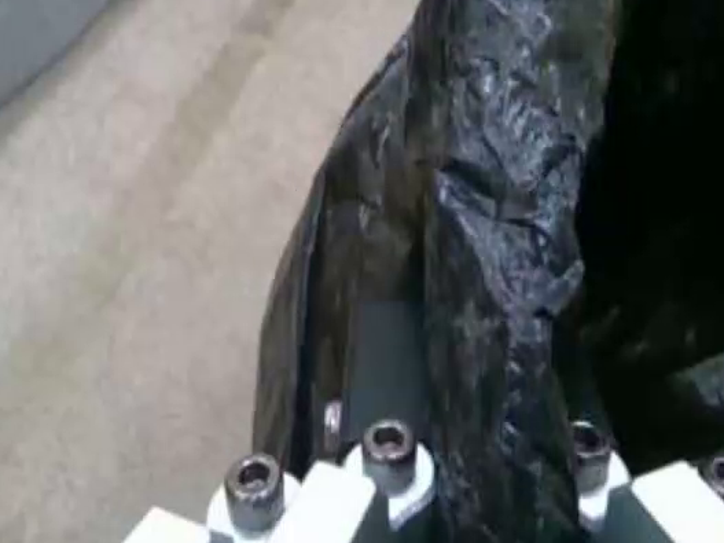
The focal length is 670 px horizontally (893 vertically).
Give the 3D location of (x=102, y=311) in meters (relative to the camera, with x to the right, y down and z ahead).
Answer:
(-0.175, 0.020, 0.461)

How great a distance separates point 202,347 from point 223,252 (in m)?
0.070

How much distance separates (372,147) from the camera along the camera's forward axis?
0.134 m

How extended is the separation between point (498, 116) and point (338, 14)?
0.629 m

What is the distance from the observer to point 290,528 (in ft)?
0.271

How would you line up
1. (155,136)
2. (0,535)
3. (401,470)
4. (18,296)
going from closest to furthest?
(401,470), (0,535), (18,296), (155,136)

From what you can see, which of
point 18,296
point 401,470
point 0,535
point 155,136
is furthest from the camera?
point 155,136

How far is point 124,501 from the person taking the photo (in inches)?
15.17

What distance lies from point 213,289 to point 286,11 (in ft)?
1.006

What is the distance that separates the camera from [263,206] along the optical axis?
53.0cm

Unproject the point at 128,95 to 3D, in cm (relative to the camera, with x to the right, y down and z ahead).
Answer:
(-20.4, -11.6, 59.6)

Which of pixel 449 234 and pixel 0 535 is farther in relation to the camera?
pixel 0 535

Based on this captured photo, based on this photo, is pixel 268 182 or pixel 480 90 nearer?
pixel 480 90

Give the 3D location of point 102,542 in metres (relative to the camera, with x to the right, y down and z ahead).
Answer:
(-0.142, 0.111, 0.371)

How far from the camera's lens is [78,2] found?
2.056 feet

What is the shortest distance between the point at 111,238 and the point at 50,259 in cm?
4.2

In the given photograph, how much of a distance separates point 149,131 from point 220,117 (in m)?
0.060

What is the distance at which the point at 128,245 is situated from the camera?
49.6 cm

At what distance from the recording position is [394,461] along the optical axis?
9.5cm

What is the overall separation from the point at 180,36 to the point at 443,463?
61.9cm

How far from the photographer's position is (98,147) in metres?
0.554

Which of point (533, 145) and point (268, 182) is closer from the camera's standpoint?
point (533, 145)

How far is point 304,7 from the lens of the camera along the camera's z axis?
27.77 inches
